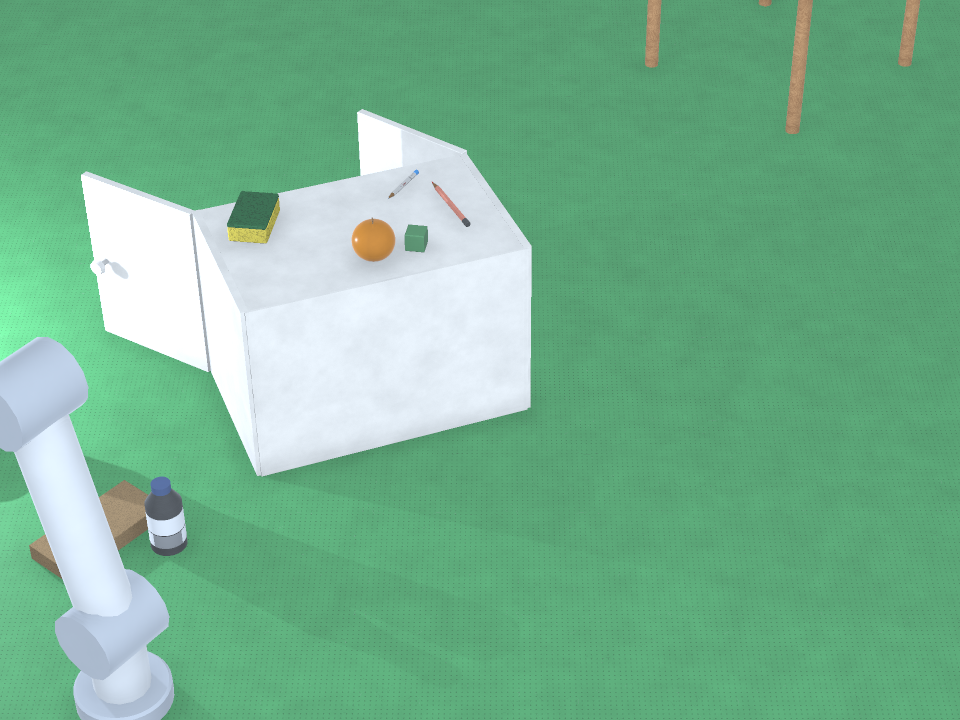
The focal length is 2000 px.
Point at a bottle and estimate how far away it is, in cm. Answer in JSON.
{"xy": [165, 518], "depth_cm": 303.3}
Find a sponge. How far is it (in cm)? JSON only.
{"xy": [253, 217], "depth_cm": 316.4}
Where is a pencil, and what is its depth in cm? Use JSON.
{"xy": [452, 205], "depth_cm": 322.8}
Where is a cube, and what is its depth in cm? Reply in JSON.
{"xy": [416, 238], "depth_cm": 312.5}
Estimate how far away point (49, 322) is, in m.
3.554
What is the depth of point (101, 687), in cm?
278.5
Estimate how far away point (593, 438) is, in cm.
329.1
